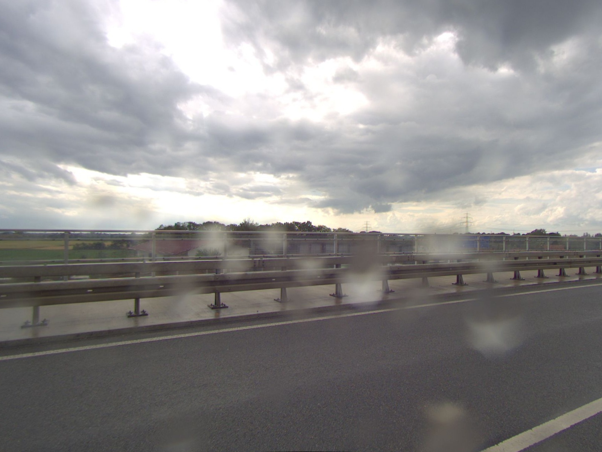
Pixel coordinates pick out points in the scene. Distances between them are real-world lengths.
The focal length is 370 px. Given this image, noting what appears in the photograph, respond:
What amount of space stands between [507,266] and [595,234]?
14.7 m

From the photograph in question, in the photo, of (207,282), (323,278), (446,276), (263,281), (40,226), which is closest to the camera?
(207,282)

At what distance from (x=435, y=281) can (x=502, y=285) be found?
1733mm

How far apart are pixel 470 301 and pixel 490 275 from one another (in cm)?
426

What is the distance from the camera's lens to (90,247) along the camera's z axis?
852cm

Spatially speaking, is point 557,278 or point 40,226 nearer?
point 40,226

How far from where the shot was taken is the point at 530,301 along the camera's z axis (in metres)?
7.52

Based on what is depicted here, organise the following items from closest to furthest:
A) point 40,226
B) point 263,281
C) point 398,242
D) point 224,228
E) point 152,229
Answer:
point 263,281, point 40,226, point 152,229, point 224,228, point 398,242

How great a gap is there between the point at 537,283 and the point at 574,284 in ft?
3.11

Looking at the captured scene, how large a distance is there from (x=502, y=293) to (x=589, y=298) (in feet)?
5.61

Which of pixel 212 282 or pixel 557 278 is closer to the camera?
pixel 212 282

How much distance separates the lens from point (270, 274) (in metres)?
6.97

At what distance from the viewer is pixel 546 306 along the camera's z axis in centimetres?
727

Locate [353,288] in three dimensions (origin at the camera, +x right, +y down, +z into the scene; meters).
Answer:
(1.20, 1.37, 8.45)

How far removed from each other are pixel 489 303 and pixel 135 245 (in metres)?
8.11

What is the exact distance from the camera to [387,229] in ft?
42.7

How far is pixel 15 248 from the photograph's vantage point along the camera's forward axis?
8.02 m

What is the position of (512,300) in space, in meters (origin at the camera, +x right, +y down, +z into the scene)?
(4.52, 1.52, 7.79)

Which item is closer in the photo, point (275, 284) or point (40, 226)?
point (275, 284)

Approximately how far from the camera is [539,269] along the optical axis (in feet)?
42.9

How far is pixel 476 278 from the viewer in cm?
1048

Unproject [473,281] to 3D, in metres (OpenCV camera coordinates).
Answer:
(4.68, 1.44, 9.88)

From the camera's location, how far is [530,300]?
761 cm
